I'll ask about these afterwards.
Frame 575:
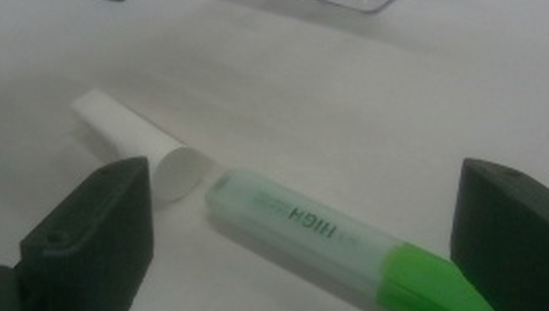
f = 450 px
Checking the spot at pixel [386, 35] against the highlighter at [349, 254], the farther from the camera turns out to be the spot at pixel [386, 35].
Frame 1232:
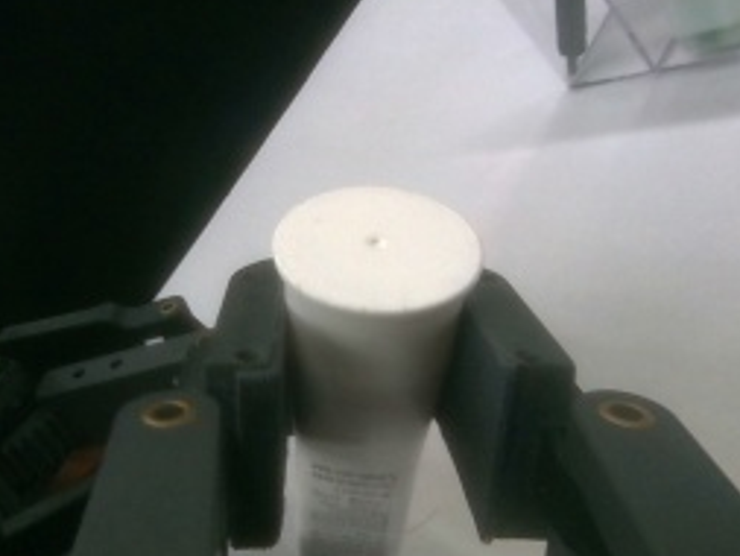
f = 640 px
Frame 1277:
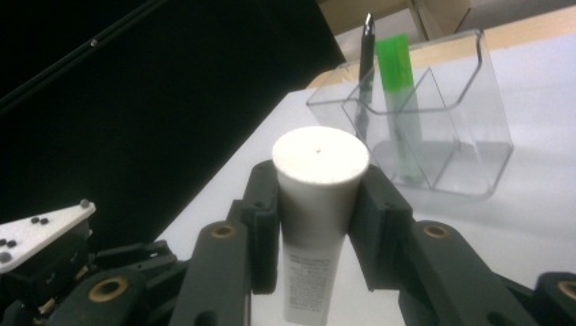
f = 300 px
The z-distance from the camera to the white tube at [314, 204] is eight centimetres.
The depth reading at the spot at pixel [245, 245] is six centimetres.
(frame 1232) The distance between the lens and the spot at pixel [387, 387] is eight centimetres.
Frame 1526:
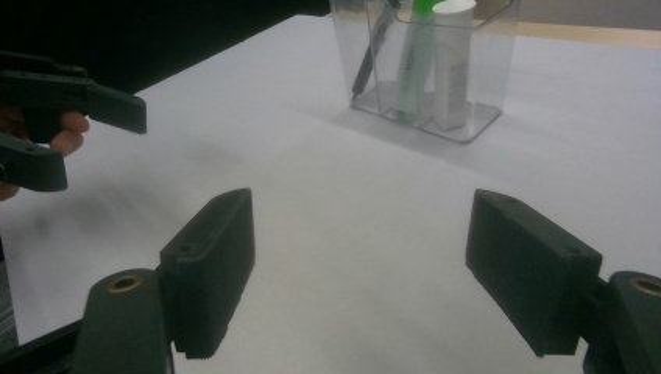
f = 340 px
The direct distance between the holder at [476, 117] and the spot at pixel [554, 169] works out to six centimetres.
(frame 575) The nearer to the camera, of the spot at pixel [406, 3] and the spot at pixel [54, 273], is the spot at pixel [54, 273].
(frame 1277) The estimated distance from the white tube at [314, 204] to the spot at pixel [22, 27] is one hundred twenty-five centimetres.
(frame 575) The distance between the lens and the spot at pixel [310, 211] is seventeen centimetres.
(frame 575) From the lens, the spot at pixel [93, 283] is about seven centimetres away.
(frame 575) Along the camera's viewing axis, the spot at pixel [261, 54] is twenty-eight centimetres out.
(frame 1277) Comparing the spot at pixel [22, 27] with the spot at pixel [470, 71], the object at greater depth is the spot at pixel [22, 27].
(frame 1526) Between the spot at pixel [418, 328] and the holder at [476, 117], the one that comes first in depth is the spot at pixel [418, 328].
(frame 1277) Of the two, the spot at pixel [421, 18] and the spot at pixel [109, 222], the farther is the spot at pixel [421, 18].
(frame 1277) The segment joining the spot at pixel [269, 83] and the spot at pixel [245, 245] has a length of one hundred thirty-nine centimetres.
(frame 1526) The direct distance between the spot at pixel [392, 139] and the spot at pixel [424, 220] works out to nine centimetres.
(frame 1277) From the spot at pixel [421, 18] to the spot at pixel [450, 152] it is one hundred seventy-three centimetres.
